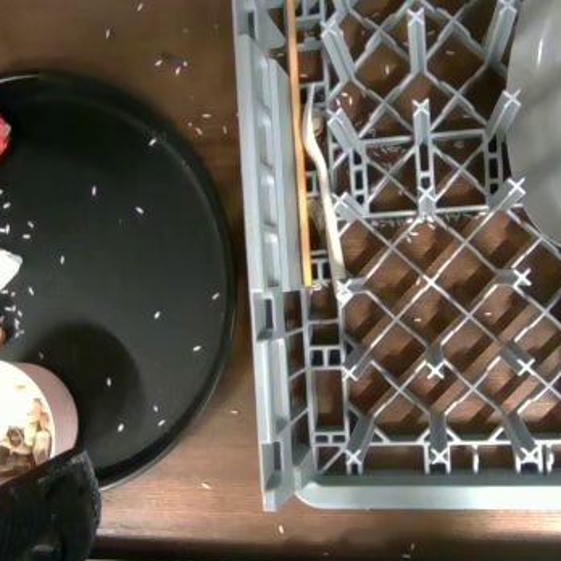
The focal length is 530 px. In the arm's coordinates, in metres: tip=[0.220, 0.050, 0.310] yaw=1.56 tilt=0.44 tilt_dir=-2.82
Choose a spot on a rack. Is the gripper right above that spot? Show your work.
Rack: pixel (268, 323)
Going straight down, the gripper lands at: (407, 328)
Offset right in the image ≈ -0.088 m
Offset up in the image ≈ 0.009 m
Image right, in the arm's axes = (cos(yaw), sin(yaw)) = (cos(1.56), sin(1.56)) = (0.011, 1.000)
Image up, in the arm's axes = (-sin(yaw), cos(yaw)) = (-1.000, 0.011)
Move = offset right × image right + offset up × image up = -0.088 × (0.011, 1.000) + 0.009 × (-1.000, 0.011) = (-0.010, -0.088) m
Goal = tip + move = (0.220, 0.050) + (-0.010, -0.088) = (0.210, -0.038) m
Distance to move = √((-0.010)² + (-0.088)²) = 0.089 m
Lined up (within 0.02 m)? 0.089 ≥ 0.02, so no
